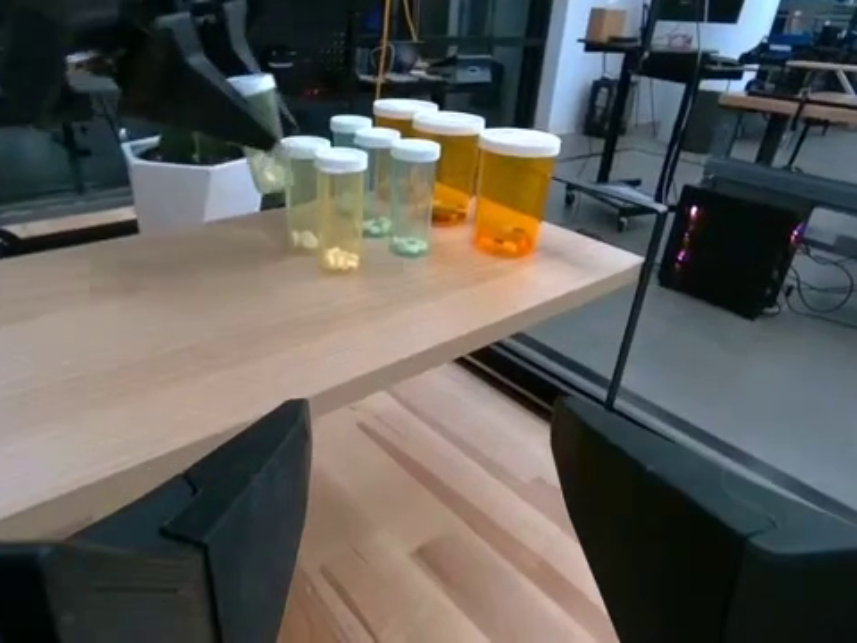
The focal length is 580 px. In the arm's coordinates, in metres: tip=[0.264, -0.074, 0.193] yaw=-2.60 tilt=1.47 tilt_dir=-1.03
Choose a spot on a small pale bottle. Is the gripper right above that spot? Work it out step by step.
Small pale bottle: pixel (341, 161)
Spot straight below the gripper: (426, 627)
Offset right in the image ~ -0.033 m
Offset up in the image ~ 0.192 m
Image right, in the arm's axes = (cos(yaw), sin(yaw)) = (cos(-2.60), sin(-2.60)) = (-0.857, -0.516)
Image up, in the arm's axes = (-sin(yaw), cos(yaw)) = (0.516, -0.857)
Move = offset right * image right + offset up * image up = -0.033 * (-0.857, -0.516) + 0.192 * (0.516, -0.857) = (0.127, -0.148) m
Target = tip + move = (0.264, -0.074) + (0.127, -0.148) = (0.391, -0.222) m
Distance to move = sqrt(0.127**2 + (-0.148)**2) = 0.195 m
Lined up (within 0.02 m)? 0.195 >= 0.02, so no
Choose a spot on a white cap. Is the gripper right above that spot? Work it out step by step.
White cap: pixel (511, 141)
Spot straight below the gripper: (426, 627)
Offset right in the image ~ 0.057 m
Offset up in the image ~ 0.234 m
Image right, in the arm's axes = (cos(yaw), sin(yaw)) = (cos(-2.60), sin(-2.60)) = (-0.857, -0.516)
Image up, in the arm's axes = (-sin(yaw), cos(yaw)) = (0.516, -0.857)
Move = offset right * image right + offset up * image up = 0.057 * (-0.857, -0.516) + 0.234 * (0.516, -0.857) = (0.072, -0.230) m
Target = tip + move = (0.264, -0.074) + (0.072, -0.230) = (0.336, -0.304) m
Distance to move = sqrt(0.072**2 + (-0.230)**2) = 0.241 m
Lined up (within 0.02 m)? 0.241 >= 0.02, so no
